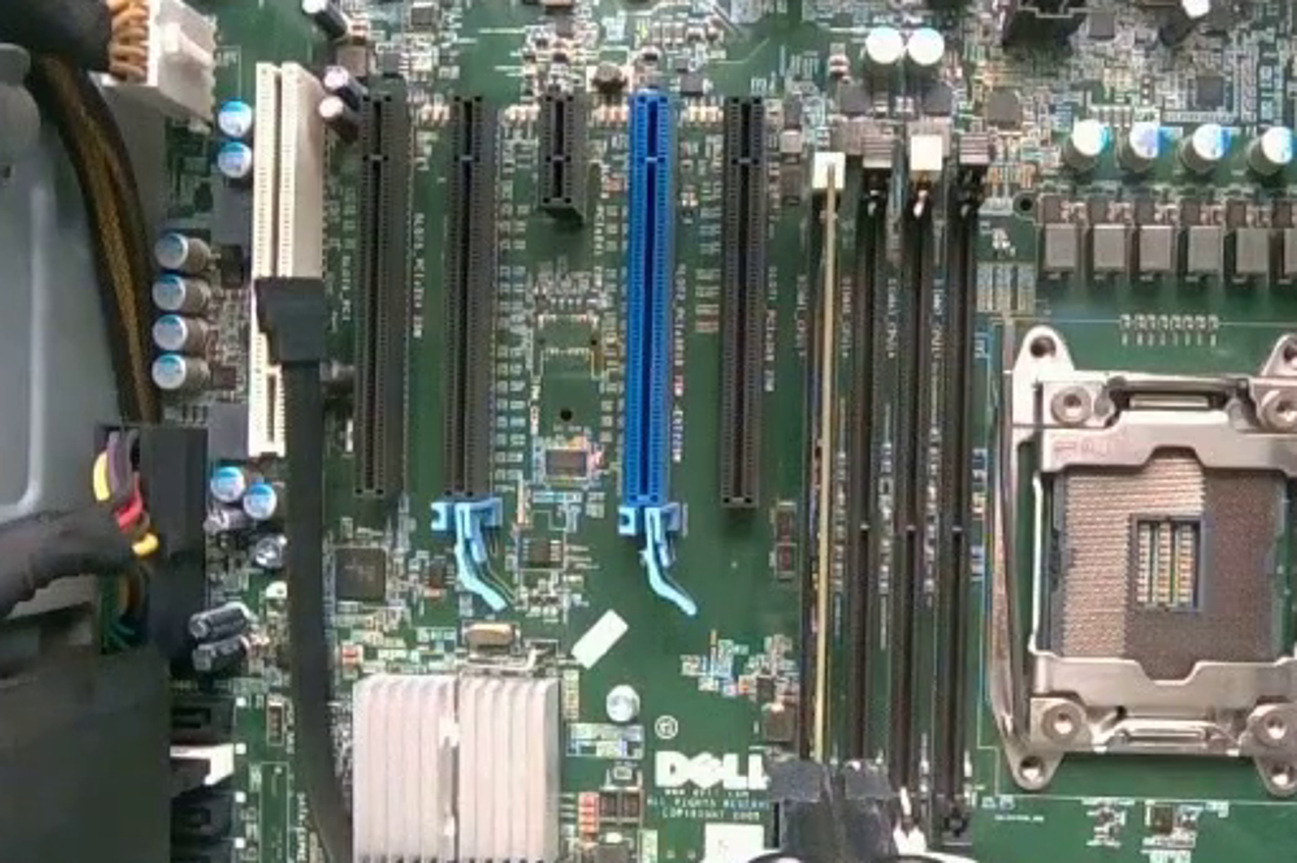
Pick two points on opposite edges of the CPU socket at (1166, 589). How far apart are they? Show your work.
Physical size ≈ 8.3 cm
Opposite edges: (1163, 752), (1171, 377)
Size in the image = sqrt((1171 - 1163)^2 + (752 - 377)^2) = 375 px
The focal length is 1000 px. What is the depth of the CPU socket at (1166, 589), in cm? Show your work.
Distance from the camera = focal length * physical size / size in the image = 1000 * 8.3 / 375 = 22.1 cm
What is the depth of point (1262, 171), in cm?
22.1
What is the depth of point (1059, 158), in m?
0.22
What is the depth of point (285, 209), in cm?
21.6
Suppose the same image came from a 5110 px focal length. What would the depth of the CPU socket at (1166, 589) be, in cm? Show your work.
Distance from the camera = focal length * physical size / size in the image = 5110 * 8.3 / 375 = 113.1 cm
